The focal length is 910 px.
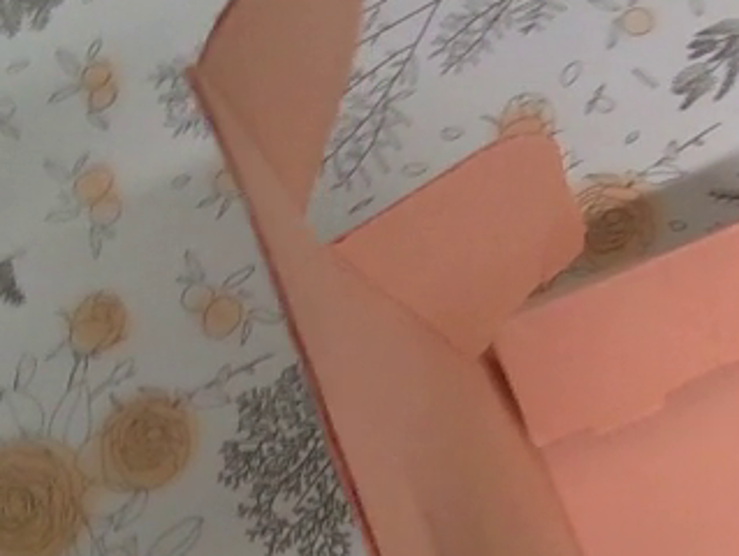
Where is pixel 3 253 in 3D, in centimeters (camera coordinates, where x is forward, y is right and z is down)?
(29.4, -11.1, -0.6)

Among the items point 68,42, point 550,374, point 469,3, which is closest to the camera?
point 550,374

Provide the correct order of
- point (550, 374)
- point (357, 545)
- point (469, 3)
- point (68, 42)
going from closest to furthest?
point (550, 374), point (357, 545), point (469, 3), point (68, 42)

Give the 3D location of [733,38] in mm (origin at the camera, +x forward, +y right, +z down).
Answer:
(264, 108, -71)

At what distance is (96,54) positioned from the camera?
30.8 cm

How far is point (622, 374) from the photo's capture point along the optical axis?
0.218 m

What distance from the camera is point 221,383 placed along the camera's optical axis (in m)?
0.267

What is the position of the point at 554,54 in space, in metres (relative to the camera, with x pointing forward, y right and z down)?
(0.275, 0.056, -0.067)

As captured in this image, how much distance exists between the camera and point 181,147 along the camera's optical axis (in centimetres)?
29.2

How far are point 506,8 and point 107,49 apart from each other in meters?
0.127

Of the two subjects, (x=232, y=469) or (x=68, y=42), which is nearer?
(x=232, y=469)

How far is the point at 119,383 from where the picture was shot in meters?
0.274

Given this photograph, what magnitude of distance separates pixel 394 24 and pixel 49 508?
0.582ft

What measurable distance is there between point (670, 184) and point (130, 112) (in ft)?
0.550

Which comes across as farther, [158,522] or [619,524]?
[158,522]

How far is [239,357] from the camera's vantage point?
10.57 inches

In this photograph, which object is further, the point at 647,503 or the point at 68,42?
the point at 68,42

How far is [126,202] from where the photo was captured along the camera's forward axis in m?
0.291

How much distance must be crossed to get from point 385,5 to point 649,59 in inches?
3.28

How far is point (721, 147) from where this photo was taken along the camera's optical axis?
256 mm

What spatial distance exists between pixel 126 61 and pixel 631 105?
159 mm

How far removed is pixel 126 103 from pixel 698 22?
17.8cm

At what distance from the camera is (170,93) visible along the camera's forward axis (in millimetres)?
298
